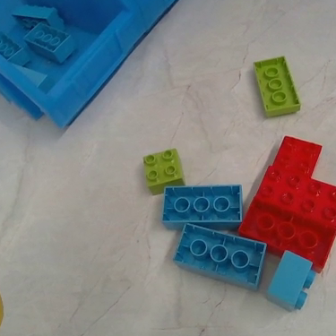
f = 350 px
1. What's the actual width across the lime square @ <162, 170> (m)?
0.032 m
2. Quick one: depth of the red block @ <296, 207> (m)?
0.265 m
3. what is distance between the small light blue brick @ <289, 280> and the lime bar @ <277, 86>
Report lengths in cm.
18.9 cm
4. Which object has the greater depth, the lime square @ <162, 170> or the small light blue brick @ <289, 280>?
the lime square
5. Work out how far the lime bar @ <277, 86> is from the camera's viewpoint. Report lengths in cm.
34.1 cm
